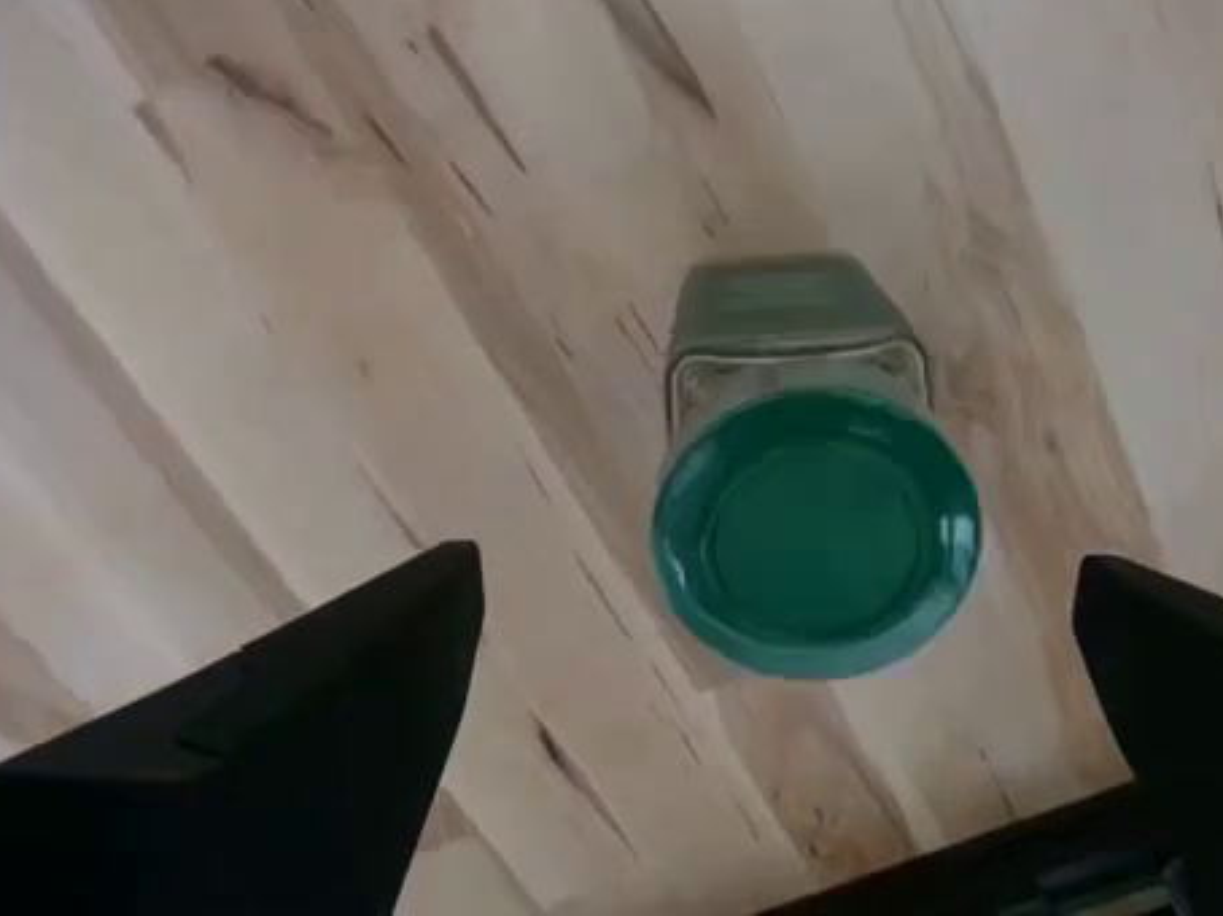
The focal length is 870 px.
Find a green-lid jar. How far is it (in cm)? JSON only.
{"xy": [814, 534], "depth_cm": 11.7}
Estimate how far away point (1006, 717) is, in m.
0.262
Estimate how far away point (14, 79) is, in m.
0.201
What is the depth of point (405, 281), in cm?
21.7
